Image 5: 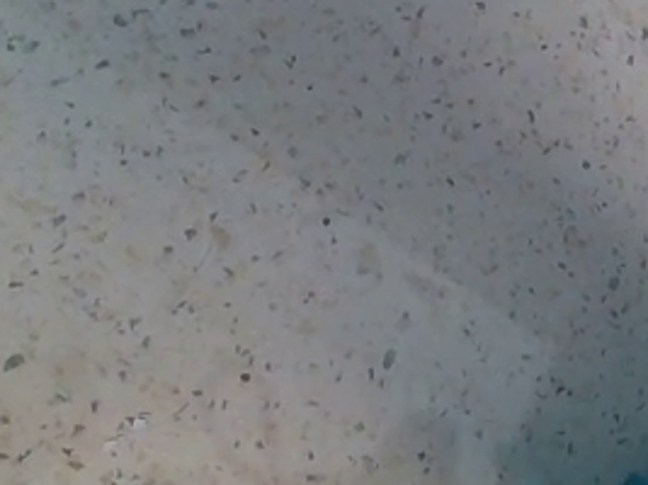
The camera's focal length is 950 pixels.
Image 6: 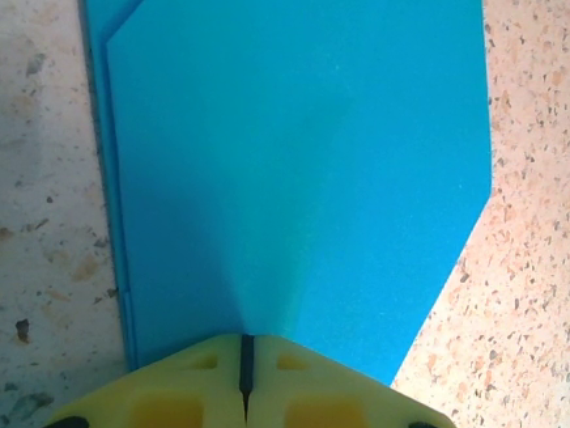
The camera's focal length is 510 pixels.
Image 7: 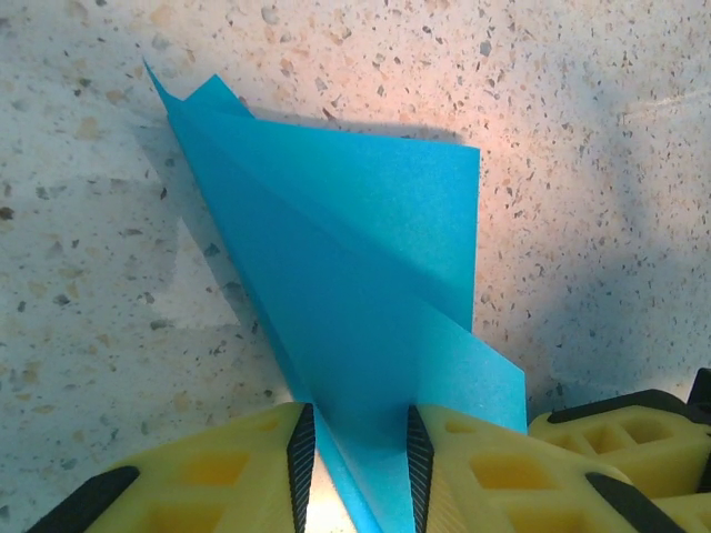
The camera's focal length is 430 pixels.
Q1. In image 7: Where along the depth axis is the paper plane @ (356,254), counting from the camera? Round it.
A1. Its depth is about 9cm.

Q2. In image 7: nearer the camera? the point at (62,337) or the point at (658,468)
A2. Should be the point at (62,337).

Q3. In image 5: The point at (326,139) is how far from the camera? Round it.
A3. 25cm or so.

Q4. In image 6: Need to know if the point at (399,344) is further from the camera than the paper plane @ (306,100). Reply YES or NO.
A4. YES

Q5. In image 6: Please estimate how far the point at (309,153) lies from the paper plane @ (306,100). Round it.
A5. 1cm

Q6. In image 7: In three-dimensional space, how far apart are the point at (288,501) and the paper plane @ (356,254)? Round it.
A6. ~5cm

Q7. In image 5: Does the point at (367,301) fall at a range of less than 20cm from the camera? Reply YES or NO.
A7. NO

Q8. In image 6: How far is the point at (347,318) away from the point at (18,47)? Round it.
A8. Approximately 9cm.

